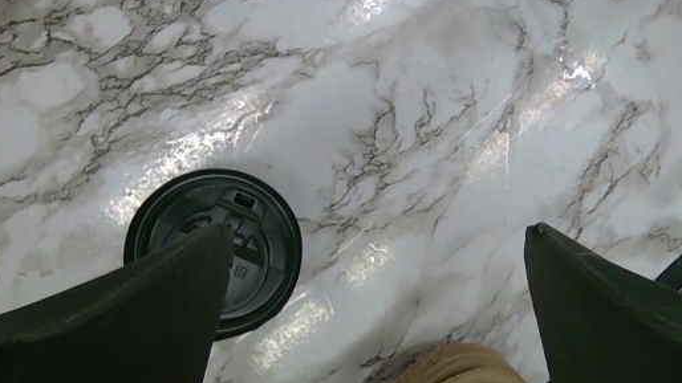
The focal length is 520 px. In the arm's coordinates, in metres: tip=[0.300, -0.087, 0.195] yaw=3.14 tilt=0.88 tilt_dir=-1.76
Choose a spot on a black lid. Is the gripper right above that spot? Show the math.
Black lid: at (197, 199)
Spot straight below the gripper: (328, 194)
Gap right in the picture ≈ -0.074 m
Gap up in the picture ≈ 0.000 m
Picture right, in the arm's axes = (cos(yaw), sin(yaw)) = (cos(3.14), sin(3.14)) = (-1.000, 0.002)
Picture up, in the arm's axes = (-sin(yaw), cos(yaw)) = (-0.002, -1.000)
Move = gap right * picture right + gap up * picture up = -0.074 * (-1.000, 0.002) + 0.000 * (-0.002, -1.000) = (0.074, 0.000) m
Target = tip + move = (0.300, -0.087) + (0.074, 0.000) = (0.374, -0.087) m
Length of the move = sqrt(0.074^2 + 0.000^2) = 0.074 m
Lined up (within 0.02 m)? 0.074 >= 0.02, so no
